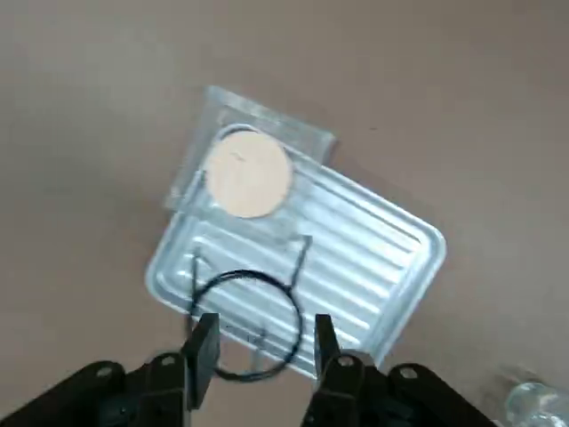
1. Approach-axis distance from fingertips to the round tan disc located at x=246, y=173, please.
About 189 millimeters
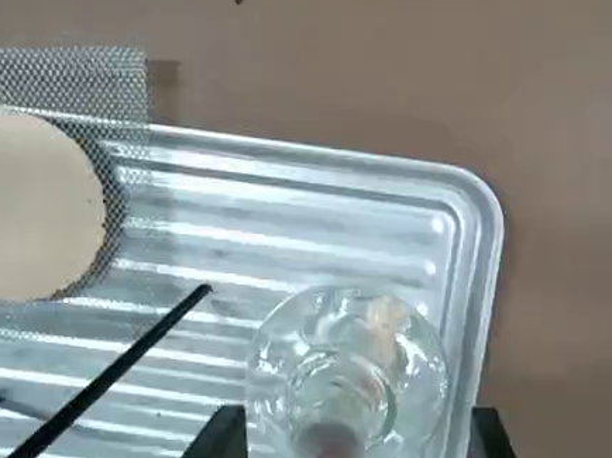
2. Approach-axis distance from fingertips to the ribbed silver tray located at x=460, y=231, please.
About 95 millimeters
